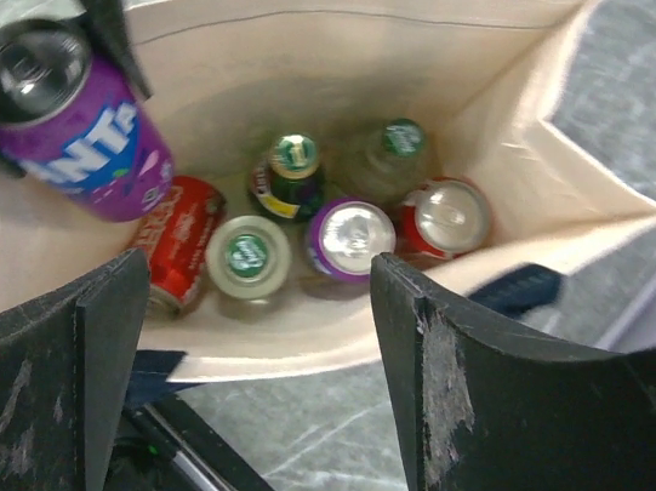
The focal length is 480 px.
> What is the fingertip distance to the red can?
236 millimeters
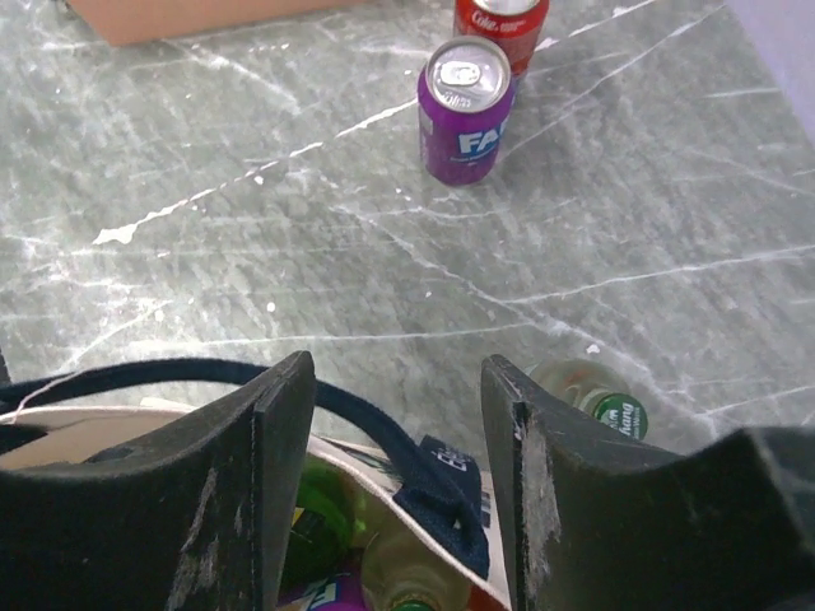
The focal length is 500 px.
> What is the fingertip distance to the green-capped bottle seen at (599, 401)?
131 millimeters
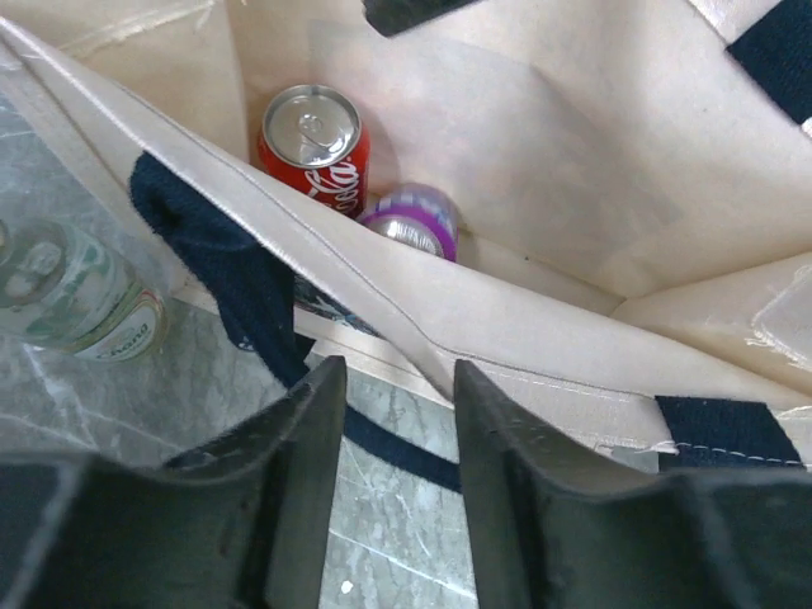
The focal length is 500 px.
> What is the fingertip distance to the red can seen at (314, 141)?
175 millimeters
